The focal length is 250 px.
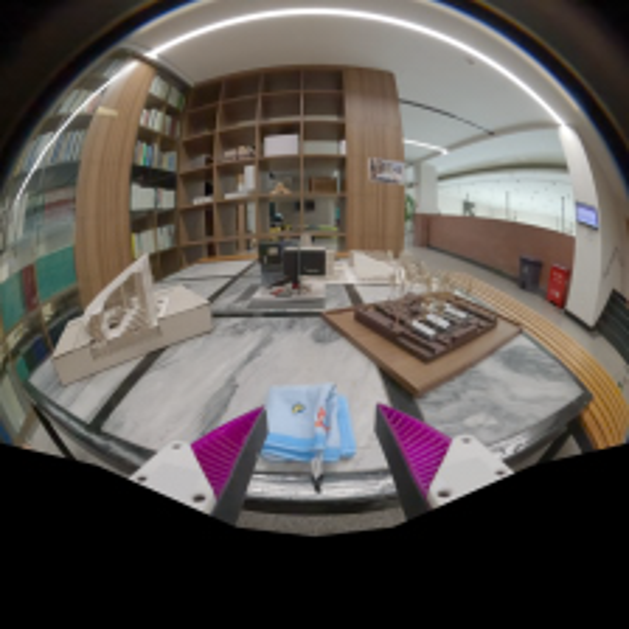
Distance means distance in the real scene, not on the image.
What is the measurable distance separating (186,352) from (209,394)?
0.20 metres

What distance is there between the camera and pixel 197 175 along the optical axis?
2.73 meters

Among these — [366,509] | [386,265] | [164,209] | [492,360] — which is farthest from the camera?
[164,209]

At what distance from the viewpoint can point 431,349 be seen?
0.52 m

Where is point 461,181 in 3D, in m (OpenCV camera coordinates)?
(4.363, -3.944, 5.495)

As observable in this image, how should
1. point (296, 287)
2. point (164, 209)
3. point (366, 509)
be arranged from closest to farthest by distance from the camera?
point (366, 509) < point (296, 287) < point (164, 209)

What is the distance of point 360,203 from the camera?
8.676 ft

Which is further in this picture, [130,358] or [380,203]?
[380,203]

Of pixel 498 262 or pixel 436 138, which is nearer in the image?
pixel 498 262

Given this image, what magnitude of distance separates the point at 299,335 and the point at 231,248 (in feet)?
10.72

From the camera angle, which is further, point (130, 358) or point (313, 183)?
point (313, 183)

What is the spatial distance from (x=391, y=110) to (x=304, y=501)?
3.57 metres

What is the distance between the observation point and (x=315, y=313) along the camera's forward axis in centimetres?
80.9

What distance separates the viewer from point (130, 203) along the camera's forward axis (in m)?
1.67

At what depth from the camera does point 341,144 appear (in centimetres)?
248.5

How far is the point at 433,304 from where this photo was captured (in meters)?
0.73

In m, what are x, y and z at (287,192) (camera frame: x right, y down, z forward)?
(-0.323, -1.448, 2.666)

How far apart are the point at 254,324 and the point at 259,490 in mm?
534

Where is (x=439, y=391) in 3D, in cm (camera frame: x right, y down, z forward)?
(24.4, 15.2, 42.0)

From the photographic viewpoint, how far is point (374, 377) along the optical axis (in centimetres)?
48.1

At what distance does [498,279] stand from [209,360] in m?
4.74

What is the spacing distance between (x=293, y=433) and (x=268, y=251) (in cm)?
83.2

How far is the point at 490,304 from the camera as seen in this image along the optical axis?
1063mm
